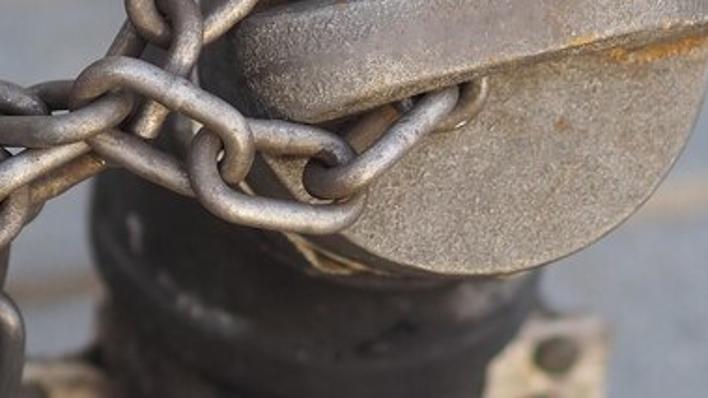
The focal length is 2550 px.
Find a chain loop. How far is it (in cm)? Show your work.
Position in the image: (176, 103)
Opposite edges: (94, 62), (253, 146)
Span in the image = √((253 − 94)² + (146 − 62)²) = 180 px
Physical span ≈ 3.3 cm
Distance = focal length × physical span ÷ span in the image = 2550 × 3.3 ÷ 180 = 46.8 cm
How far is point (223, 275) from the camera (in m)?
0.59
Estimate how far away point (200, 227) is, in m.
0.59
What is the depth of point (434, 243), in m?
0.52
